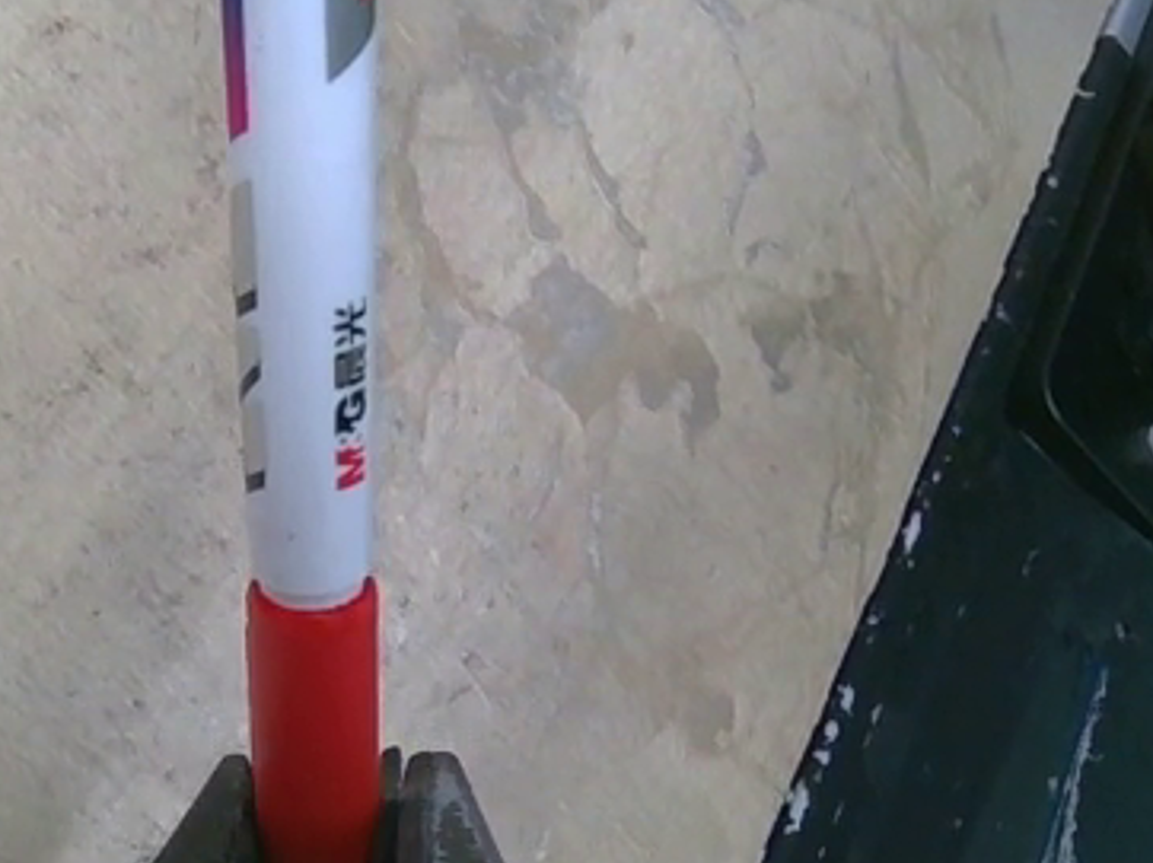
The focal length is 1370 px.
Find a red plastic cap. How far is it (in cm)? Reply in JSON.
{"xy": [307, 644], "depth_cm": 10.8}
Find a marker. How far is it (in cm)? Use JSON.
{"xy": [323, 406], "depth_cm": 9.7}
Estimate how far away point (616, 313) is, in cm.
25.8
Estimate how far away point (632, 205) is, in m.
0.265
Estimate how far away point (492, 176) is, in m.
0.249
